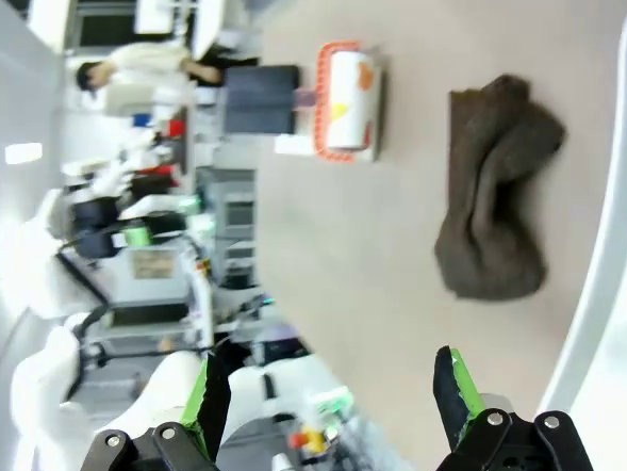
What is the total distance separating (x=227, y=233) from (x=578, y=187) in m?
2.055

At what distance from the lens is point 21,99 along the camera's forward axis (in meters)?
2.985

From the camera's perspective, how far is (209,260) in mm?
2204

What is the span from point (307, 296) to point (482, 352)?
380 mm

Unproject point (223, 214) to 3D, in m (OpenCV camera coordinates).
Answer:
(-0.511, -0.119, 2.161)

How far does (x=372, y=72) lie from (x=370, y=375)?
360 mm

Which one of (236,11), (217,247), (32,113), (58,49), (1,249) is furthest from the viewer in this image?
(58,49)

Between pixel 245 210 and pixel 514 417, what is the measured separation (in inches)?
88.40

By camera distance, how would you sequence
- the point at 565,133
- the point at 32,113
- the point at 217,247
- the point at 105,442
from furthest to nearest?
the point at 32,113
the point at 217,247
the point at 565,133
the point at 105,442

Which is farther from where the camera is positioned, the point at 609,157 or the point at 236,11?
the point at 236,11

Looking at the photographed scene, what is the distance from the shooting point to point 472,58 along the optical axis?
289mm

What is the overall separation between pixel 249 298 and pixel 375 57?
7.115 feet

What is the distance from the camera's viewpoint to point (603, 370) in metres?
0.190

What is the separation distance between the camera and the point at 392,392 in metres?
0.426

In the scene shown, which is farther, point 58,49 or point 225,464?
point 58,49

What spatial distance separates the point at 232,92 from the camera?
0.436 m

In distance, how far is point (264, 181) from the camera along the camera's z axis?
823mm

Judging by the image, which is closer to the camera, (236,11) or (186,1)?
(236,11)

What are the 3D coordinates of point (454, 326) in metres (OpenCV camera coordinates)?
(0.128, 0.083, 0.333)

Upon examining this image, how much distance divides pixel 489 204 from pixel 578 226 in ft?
0.215

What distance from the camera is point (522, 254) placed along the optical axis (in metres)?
0.241

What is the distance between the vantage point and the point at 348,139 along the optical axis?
15.62 inches

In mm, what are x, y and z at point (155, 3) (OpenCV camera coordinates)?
(-1882, -2783, 3816)
